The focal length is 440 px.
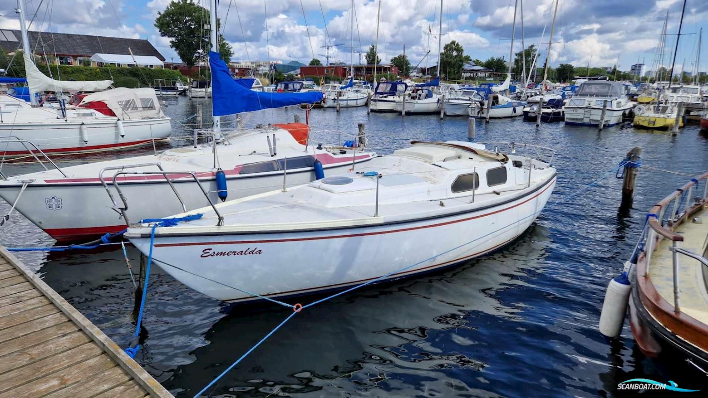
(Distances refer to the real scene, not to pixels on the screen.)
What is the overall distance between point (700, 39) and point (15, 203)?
3557 inches

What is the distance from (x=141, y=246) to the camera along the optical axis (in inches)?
254

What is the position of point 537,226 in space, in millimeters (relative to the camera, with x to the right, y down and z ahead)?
(5233, 785, 12641)

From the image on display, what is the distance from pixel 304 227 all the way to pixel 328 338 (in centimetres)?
187

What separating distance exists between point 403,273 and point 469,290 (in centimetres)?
143

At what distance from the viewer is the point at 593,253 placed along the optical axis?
35.7ft

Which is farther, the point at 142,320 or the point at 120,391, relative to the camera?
the point at 142,320

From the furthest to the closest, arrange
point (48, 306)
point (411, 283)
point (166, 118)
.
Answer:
point (166, 118) → point (411, 283) → point (48, 306)

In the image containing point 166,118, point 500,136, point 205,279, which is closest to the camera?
point 205,279

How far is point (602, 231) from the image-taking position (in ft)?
40.6

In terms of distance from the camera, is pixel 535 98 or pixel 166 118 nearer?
pixel 166 118

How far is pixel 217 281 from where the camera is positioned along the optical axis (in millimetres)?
7105

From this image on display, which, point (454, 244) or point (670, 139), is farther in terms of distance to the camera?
point (670, 139)

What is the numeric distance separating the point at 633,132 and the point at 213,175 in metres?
32.8

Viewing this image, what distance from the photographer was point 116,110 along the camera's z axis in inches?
942

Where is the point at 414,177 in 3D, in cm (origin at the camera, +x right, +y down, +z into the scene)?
(129, -47, 944)

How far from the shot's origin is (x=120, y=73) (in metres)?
62.9

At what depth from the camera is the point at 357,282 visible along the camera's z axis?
8234 mm

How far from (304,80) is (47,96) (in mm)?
49796

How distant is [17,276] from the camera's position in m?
6.72

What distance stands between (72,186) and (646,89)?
65787 millimetres

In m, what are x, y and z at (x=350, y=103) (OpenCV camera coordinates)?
(-0.48, -11.89, 54.81)

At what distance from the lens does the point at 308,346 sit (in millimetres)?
7059
